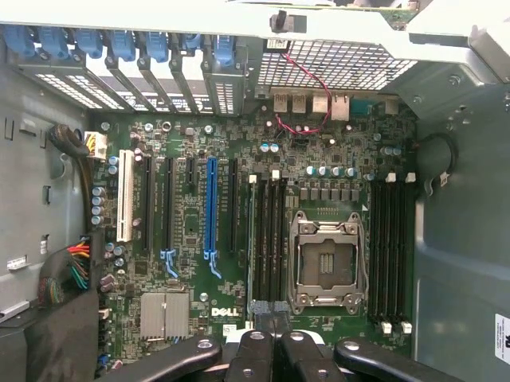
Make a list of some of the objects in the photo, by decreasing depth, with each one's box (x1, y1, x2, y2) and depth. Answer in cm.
1. black RAM slot: [368, 181, 382, 322], 32.0 cm
2. green computer motherboard: [92, 100, 416, 363], 30.9 cm
3. black RAM slot: [227, 158, 238, 251], 30.5 cm
4. black RAM slot: [162, 158, 175, 249], 30.2 cm
5. blue PCI slot: [204, 157, 222, 279], 30.1 cm
6. black RAM slot: [141, 156, 155, 251], 30.1 cm
7. blue plastic latch: [210, 251, 222, 279], 29.9 cm
8. blue plastic latch: [166, 249, 178, 278], 29.9 cm
9. white PCI slot: [116, 150, 135, 242], 29.4 cm
10. black cable bundle: [48, 124, 92, 232], 24.5 cm
11. blue plastic latch: [182, 34, 201, 51], 19.2 cm
12. blue plastic latch: [214, 35, 234, 67], 19.0 cm
13. blue plastic latch: [146, 32, 169, 63], 18.9 cm
14. blue plastic latch: [111, 30, 135, 62], 18.8 cm
15. blue plastic latch: [75, 29, 103, 59], 18.8 cm
16. blue plastic latch: [39, 26, 69, 60], 18.6 cm
17. blue plastic latch: [3, 25, 36, 57], 18.5 cm

